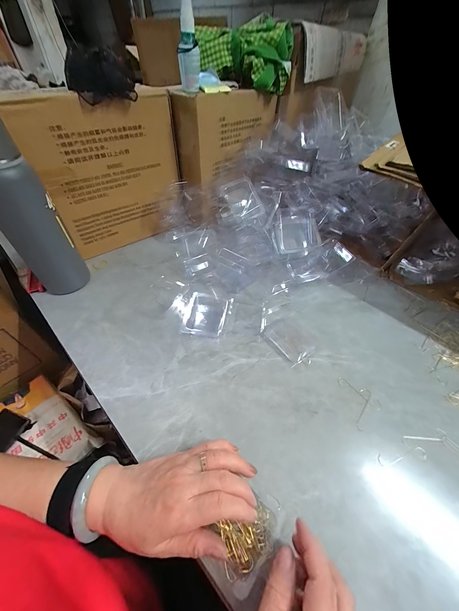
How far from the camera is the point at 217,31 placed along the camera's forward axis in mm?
500

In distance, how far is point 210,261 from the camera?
0.52 metres

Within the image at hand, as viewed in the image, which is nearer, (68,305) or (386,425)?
(386,425)

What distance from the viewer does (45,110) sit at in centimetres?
34.7

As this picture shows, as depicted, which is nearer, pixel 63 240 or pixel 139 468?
pixel 139 468

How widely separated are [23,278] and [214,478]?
0.54 metres

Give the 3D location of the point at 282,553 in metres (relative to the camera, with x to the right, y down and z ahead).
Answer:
(0.045, 0.210, 0.192)

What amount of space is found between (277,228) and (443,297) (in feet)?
1.25

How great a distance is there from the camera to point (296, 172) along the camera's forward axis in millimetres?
592

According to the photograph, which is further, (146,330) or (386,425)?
(146,330)

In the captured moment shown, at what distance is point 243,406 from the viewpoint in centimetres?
31.6

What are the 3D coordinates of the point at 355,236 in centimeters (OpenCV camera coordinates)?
(33.7, -18.4, 60.9)

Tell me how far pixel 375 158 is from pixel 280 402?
0.46 meters

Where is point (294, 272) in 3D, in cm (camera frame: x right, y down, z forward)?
(14.2, -7.1, 49.2)

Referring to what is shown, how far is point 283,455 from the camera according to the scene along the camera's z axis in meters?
0.28

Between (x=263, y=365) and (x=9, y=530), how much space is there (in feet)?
0.99

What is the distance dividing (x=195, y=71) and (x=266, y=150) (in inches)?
8.16

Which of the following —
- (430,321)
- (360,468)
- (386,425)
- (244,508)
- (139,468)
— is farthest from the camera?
(430,321)

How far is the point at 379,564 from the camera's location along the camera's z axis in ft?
0.73

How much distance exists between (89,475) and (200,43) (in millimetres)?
775

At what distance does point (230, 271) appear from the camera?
495 millimetres

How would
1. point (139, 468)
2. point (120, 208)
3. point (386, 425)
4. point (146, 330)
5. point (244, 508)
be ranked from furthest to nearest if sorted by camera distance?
point (120, 208) > point (146, 330) > point (386, 425) > point (139, 468) > point (244, 508)

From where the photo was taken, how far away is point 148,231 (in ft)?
1.91
